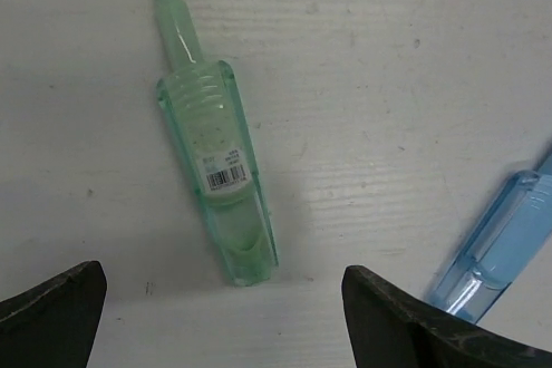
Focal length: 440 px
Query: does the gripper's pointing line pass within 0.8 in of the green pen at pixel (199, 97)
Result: No
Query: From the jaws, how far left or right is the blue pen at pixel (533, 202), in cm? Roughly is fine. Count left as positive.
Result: -12
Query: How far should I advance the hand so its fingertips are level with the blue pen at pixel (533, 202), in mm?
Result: 34
